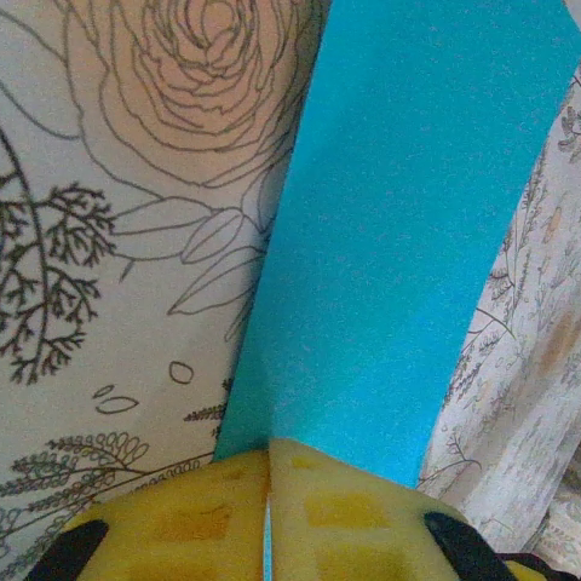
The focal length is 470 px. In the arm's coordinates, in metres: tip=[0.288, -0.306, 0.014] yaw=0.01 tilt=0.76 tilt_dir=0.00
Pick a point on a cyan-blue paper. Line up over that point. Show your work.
Cyan-blue paper: pixel (435, 97)
Going straight down, the gripper lands at: (263, 463)
Offset right in the image ≈ 0.041 m
Offset up in the image ≈ 0.066 m
Image right, in the arm's axes = (cos(yaw), sin(yaw)) = (cos(0.01), sin(0.01)) = (1.000, 0.010)
Image up, in the arm's axes = (-sin(yaw), cos(yaw)) = (-0.010, 1.000)
Move = offset right × image right + offset up × image up = 0.041 × (1.000, 0.010) + 0.066 × (-0.010, 1.000) = (0.040, 0.066) m
Target = tip + move = (0.288, -0.306) + (0.040, 0.066) = (0.328, -0.240) m
Distance to move = √(0.040² + 0.066²) = 0.077 m
Lined up to begin with (within 0.02 m)? 0.077 ≥ 0.02, so no
